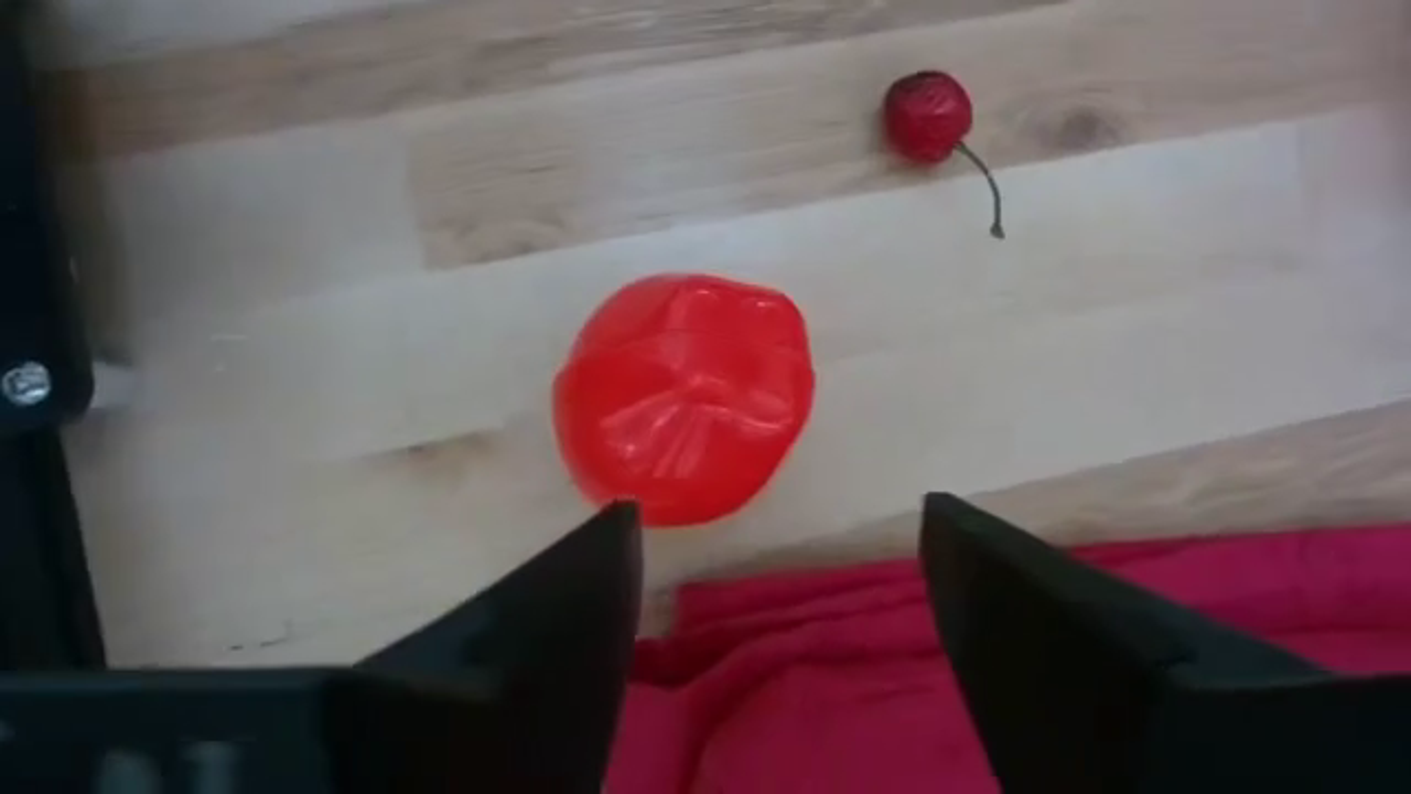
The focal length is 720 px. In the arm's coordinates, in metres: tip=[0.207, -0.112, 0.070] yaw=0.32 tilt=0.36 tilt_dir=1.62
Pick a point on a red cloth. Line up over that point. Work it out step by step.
Red cloth: pixel (790, 695)
Going straight down, the gripper lands at: (745, 497)
Offset right in the image ≈ 0.016 m
Offset up in the image ≈ -0.055 m
Image right, in the arm's axes = (cos(yaw), sin(yaw)) = (cos(0.32), sin(0.32)) = (0.949, 0.315)
Image up, in the arm's axes = (-sin(yaw), cos(yaw)) = (-0.315, 0.949)
Move = offset right × image right + offset up × image up = 0.016 × (0.949, 0.315) + (-0.055) × (-0.315, 0.949) = (0.033, -0.047) m
New position = tip + move = (0.207, -0.112) + (0.033, -0.047) = (0.240, -0.159) m
Length of the move = √(0.033² + (-0.047)²) = 0.057 m
Lined up to begin with (within 0.02 m)? 0.057 ≥ 0.02, so no
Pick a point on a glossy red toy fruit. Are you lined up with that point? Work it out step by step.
Glossy red toy fruit: pixel (684, 384)
Going straight down, the gripper lands at: (745, 497)
Offset right in the image ≈ -0.012 m
Offset up in the image ≈ 0.023 m
Image right, in the arm's axes = (cos(yaw), sin(yaw)) = (cos(0.32), sin(0.32)) = (0.949, 0.315)
Image up, in the arm's axes = (-sin(yaw), cos(yaw)) = (-0.315, 0.949)
Move = offset right × image right + offset up × image up = -0.012 × (0.949, 0.315) + 0.023 × (-0.315, 0.949) = (-0.019, 0.018) m
New position = tip + move = (0.207, -0.112) + (-0.019, 0.018) = (0.188, -0.094) m
Length of the move = √((-0.019)² + 0.018²) = 0.026 m
Lined up (within 0.02 m)? 0.026 ≥ 0.02, so no
